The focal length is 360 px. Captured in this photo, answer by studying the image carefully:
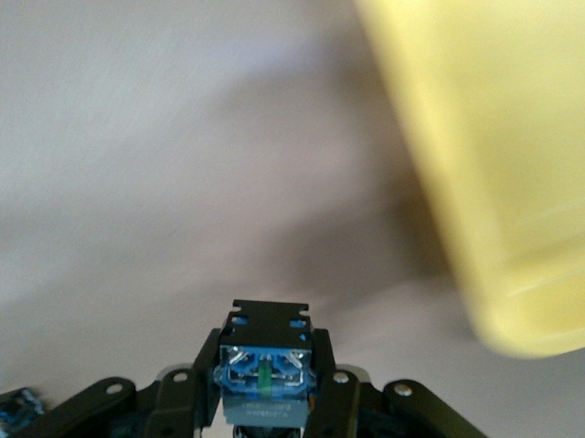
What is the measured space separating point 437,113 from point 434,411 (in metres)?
0.115

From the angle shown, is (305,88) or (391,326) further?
(391,326)

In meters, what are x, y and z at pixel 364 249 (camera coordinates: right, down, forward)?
(0.040, 0.017, 0.204)

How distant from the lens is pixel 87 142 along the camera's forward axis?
0.186 m

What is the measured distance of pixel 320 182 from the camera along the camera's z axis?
19.0cm

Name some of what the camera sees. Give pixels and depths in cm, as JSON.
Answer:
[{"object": "tray", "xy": [493, 164], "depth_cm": 18.3}]

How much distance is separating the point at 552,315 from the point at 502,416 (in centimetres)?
10.3

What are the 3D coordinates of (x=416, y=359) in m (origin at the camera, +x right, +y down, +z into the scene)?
(0.079, 0.091, 0.230)

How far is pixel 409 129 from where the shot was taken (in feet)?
0.584

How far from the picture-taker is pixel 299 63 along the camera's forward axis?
6.64 inches

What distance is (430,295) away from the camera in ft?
0.698

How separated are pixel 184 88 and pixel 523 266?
21.1 cm

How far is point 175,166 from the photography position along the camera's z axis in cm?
19.0

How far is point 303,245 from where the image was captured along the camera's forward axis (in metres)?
0.204

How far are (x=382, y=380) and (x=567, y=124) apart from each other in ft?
0.609

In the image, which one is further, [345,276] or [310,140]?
[345,276]

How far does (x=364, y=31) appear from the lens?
162 millimetres
